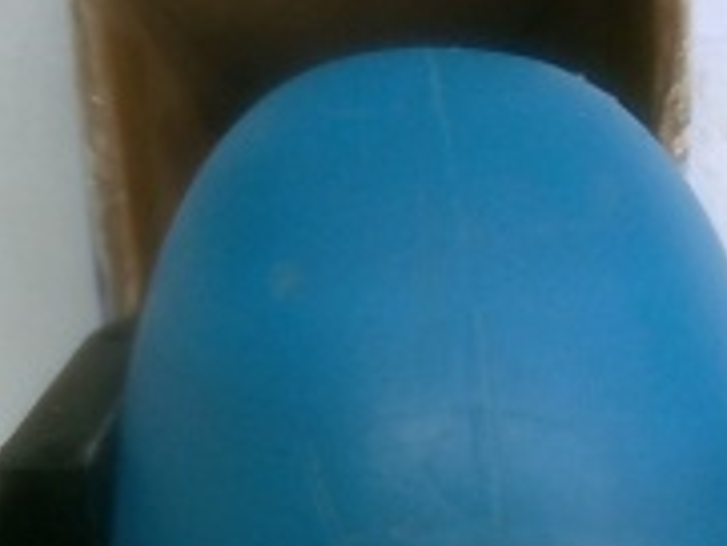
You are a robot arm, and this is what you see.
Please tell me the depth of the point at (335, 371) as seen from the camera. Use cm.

7.1 centimeters

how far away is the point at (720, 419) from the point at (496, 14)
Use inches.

6.1 inches

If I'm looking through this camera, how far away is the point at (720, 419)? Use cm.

7.5 centimeters

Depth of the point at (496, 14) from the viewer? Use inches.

8.3 inches

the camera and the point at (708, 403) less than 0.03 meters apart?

No

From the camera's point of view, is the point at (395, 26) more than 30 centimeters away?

No

